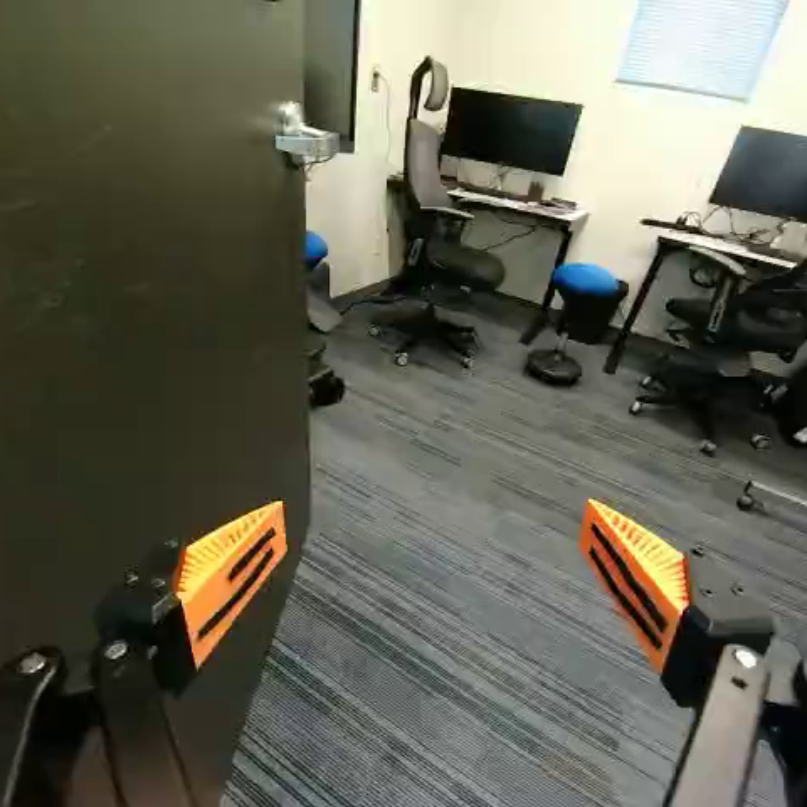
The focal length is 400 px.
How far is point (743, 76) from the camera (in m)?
2.018
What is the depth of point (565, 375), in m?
2.160
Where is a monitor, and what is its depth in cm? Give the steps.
Pixel: (501, 130)
Opposite edges: (448, 120), (572, 141)
Size in the image = sqrt((572 - 448)**2 + (141 - 120)**2) = 126 px
Real size ~ 78.6 cm
Depth = focal length * real size / size in the image = 400 * 78.6 / 126 = 249.5 cm
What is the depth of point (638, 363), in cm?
259.5
